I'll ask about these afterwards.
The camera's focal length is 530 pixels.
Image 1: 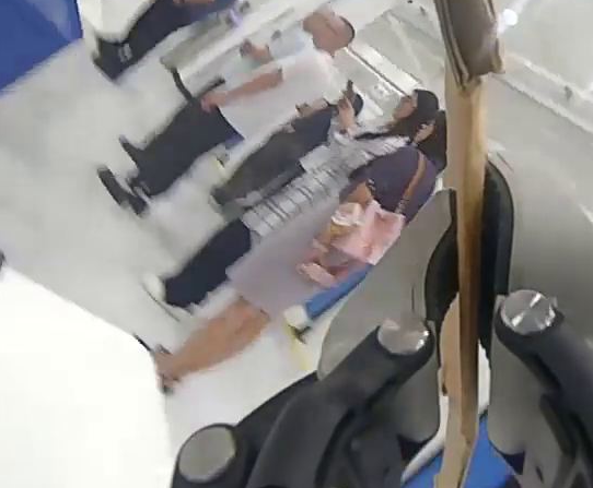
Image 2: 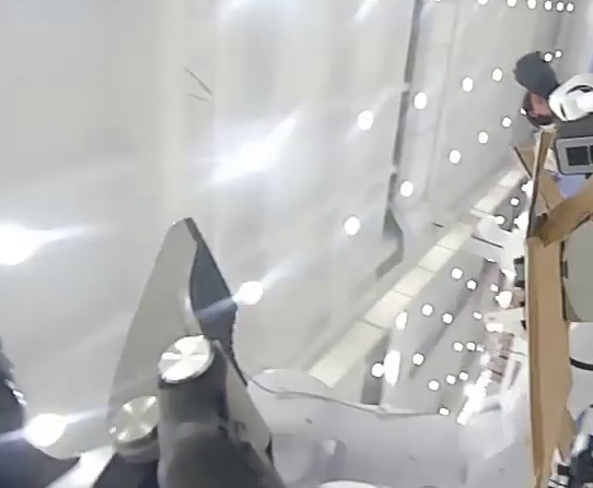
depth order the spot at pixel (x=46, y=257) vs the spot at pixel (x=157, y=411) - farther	the spot at pixel (x=46, y=257)
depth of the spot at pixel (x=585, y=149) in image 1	479.0 centimetres
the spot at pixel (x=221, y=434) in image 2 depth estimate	8.3 centimetres
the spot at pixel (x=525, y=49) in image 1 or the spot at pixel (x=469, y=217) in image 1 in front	the spot at pixel (x=469, y=217) in image 1
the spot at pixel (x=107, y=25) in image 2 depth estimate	395.4 centimetres
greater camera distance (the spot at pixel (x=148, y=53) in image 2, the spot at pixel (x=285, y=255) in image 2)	the spot at pixel (x=285, y=255) in image 2
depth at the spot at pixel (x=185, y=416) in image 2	8.7 centimetres
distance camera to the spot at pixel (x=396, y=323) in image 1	8.9 centimetres
